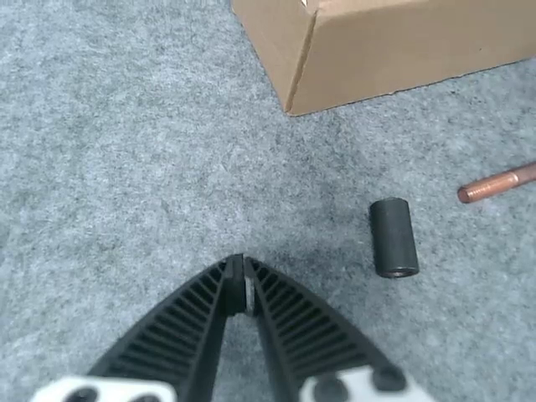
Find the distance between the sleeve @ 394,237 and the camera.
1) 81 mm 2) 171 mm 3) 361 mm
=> 2
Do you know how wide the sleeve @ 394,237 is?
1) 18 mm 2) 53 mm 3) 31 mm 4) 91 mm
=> 1
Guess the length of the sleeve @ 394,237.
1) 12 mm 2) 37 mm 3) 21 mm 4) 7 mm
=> 2
